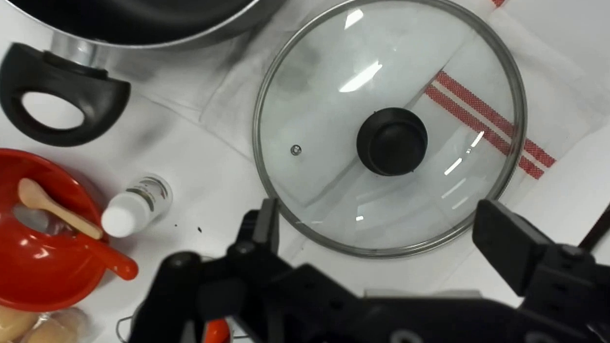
Am I right that the spot at pixel (57, 274) is closer to the camera than the spot at pixel (188, 67), or not?
No.
Between the spot at pixel (227, 294) and the spot at pixel (226, 116), how far is it?
Roughly 24.9 centimetres.
So how far away from us is the spot at pixel (508, 192) in this picture?
Roughly 34.7 centimetres.
How far from the spot at pixel (508, 192) is the spot at pixel (57, 274)?
Roughly 47.2 centimetres.
Which would the camera see as farther away: the spot at pixel (227, 294) or the spot at pixel (490, 94)?
The spot at pixel (490, 94).
How far into the scene is the spot at pixel (226, 116), counting from the camera?
Roughly 33.9 centimetres.
